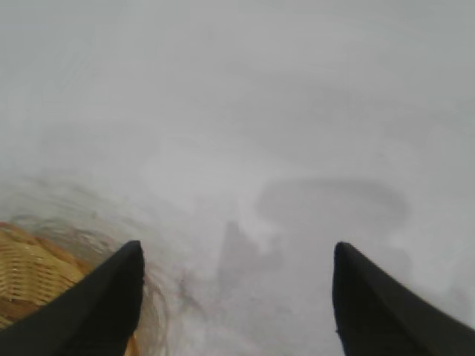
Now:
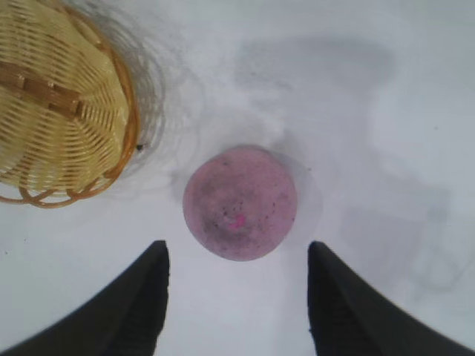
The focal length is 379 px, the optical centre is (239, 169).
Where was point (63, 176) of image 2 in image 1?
out of view
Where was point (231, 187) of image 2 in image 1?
out of view
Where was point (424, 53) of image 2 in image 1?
[412, 273]
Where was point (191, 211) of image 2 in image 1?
out of view
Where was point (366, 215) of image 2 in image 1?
out of view
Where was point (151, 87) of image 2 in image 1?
[155, 317]
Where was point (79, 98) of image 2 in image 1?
hidden
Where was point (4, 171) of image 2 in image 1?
out of view
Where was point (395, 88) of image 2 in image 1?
hidden
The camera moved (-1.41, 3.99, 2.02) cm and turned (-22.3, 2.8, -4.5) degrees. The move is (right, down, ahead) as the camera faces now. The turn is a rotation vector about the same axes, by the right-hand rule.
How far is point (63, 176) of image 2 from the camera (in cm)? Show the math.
Match in image 1: out of view, so can't triangulate
Depth by eye ≈ 22.3 cm
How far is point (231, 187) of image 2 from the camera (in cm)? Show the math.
Match in image 1: out of view, so can't triangulate
Depth by eye ≈ 18.7 cm
